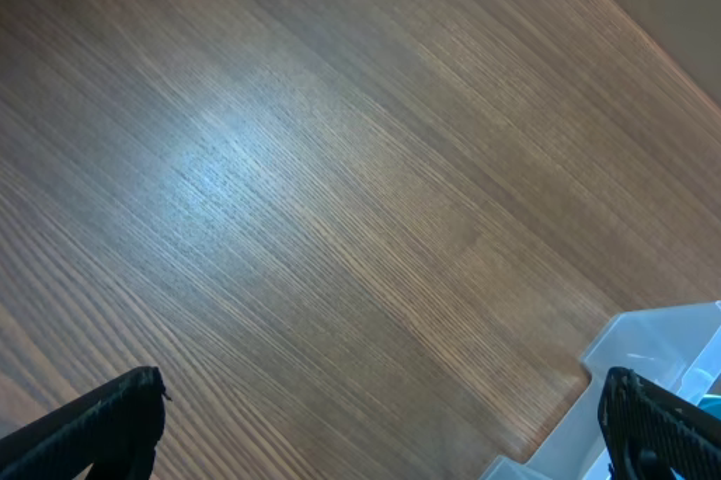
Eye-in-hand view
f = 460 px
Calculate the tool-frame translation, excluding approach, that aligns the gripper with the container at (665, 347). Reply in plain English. Move 22 cm to the right and 17 cm down.
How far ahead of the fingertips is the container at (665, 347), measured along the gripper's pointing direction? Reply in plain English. The container at (665, 347): 21 cm.
